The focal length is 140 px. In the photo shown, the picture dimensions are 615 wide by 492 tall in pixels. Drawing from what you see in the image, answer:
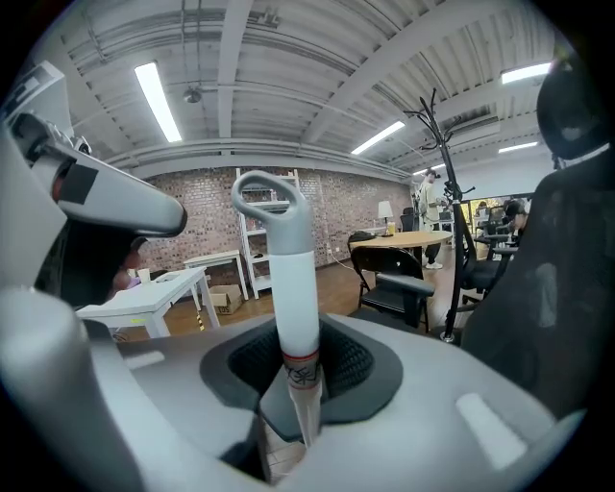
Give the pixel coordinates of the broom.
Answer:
(291, 287)

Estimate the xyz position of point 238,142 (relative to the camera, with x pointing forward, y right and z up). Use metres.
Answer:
(2.028, -1.121, 1.688)

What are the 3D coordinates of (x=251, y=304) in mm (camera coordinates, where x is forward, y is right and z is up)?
(1890, -765, -868)

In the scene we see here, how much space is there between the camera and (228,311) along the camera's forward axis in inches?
65.04

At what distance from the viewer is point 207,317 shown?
1.534 meters

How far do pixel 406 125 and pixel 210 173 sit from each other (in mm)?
3972

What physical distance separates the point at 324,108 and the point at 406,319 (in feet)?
9.404

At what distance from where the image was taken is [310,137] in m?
2.360

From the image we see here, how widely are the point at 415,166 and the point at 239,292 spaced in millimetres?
6335

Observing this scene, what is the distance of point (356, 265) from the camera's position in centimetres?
94.7

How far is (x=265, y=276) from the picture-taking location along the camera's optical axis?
100.75 inches

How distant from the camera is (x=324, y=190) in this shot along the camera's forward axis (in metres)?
3.218

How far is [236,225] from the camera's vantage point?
2.450 m

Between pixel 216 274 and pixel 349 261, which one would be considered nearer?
pixel 216 274

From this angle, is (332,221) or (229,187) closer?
(229,187)

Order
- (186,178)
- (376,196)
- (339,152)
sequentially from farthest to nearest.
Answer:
(376,196)
(339,152)
(186,178)

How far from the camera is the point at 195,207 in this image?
6.962 feet

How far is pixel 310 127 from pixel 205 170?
82.64 inches
